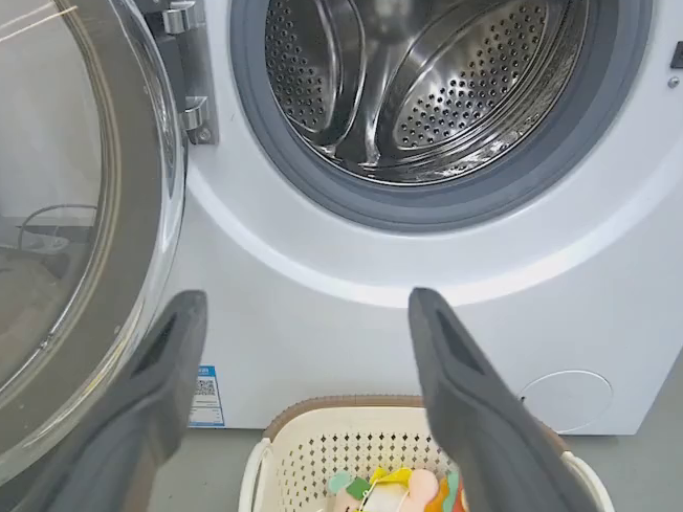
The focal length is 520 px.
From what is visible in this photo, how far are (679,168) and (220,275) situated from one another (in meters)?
0.44

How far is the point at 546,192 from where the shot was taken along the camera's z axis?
0.49m

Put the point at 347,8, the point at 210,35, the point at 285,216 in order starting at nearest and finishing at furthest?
the point at 210,35 → the point at 285,216 → the point at 347,8

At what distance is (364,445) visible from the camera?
0.56 meters

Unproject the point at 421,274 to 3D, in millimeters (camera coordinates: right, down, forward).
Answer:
(82, 20, 536)

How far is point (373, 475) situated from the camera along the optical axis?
536mm

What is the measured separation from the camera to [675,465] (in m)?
0.64

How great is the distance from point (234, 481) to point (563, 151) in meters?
0.52

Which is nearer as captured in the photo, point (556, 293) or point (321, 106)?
point (556, 293)

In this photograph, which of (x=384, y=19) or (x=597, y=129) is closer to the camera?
(x=597, y=129)

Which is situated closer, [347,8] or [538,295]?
[538,295]

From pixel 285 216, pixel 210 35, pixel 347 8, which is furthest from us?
pixel 347 8

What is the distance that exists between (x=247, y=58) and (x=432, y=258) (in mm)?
260

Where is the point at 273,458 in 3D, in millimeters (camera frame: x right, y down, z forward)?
(-68, 201, 496)

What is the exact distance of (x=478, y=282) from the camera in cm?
53.9

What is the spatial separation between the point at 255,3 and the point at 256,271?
0.24 m

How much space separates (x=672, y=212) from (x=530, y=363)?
213mm

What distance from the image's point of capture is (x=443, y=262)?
53.0cm

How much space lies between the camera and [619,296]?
0.53m

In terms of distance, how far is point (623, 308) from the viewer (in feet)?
1.76

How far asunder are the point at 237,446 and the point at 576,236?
1.578 ft

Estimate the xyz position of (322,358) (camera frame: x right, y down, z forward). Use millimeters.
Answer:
(-23, 118, 578)

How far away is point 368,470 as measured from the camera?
22.63 inches
